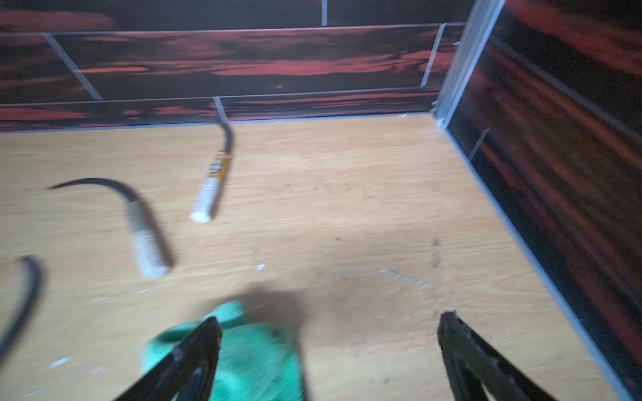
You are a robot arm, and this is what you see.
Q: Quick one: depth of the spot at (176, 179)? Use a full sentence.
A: The camera sees the spot at (176, 179) at a depth of 38.8 cm.
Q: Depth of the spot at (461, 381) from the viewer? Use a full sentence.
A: The camera sees the spot at (461, 381) at a depth of 7.8 cm.
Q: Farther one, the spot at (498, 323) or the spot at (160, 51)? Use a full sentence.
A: Of the spot at (498, 323) and the spot at (160, 51), the one farther from the camera is the spot at (160, 51).
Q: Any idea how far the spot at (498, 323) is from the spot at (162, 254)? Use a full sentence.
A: The Euclidean distance from the spot at (498, 323) to the spot at (162, 254) measures 41.6 cm.
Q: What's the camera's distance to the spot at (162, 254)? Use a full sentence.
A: The spot at (162, 254) appears at a camera distance of 29.2 cm.
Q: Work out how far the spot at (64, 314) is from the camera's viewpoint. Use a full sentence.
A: Along the camera's viewing axis, the spot at (64, 314) is 25.9 cm out.
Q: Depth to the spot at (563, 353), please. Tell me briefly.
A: The depth of the spot at (563, 353) is 24.0 cm.
